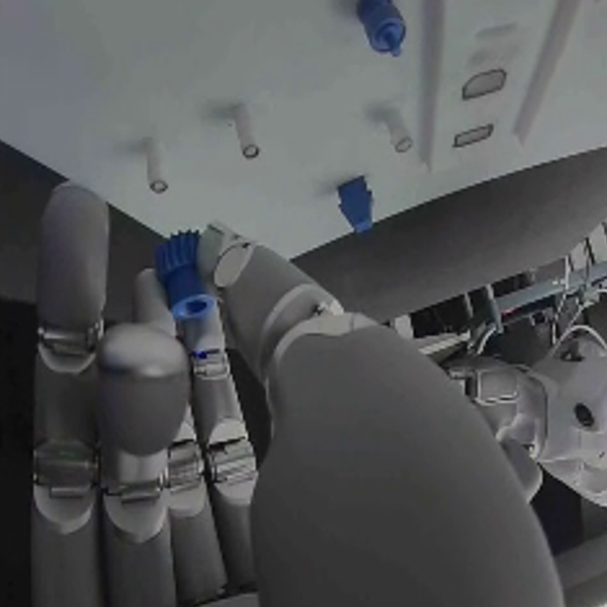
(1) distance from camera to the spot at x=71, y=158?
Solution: approximately 124 millimetres
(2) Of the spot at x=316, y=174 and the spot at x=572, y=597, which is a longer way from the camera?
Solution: the spot at x=572, y=597
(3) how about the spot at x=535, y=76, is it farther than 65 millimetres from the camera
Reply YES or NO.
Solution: YES
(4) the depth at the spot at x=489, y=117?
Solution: approximately 174 millimetres
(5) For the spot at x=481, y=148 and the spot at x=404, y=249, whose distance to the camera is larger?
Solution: the spot at x=404, y=249
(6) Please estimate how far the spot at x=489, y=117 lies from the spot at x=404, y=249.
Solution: approximately 183 millimetres
